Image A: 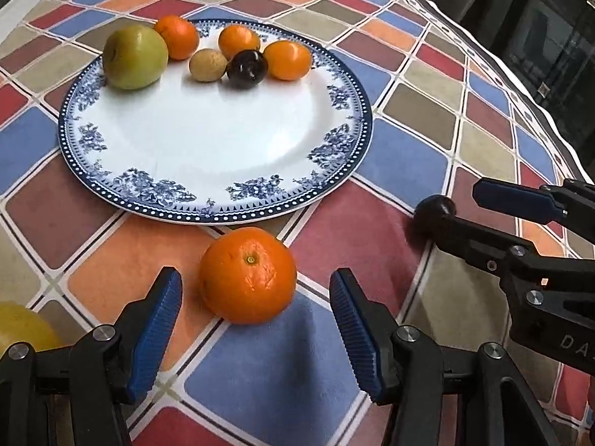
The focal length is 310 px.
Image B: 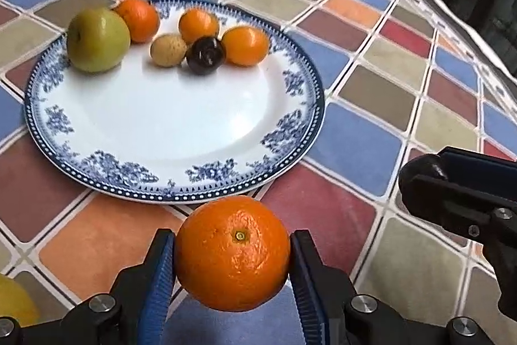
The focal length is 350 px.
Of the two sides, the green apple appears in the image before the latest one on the left.
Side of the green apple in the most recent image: left.
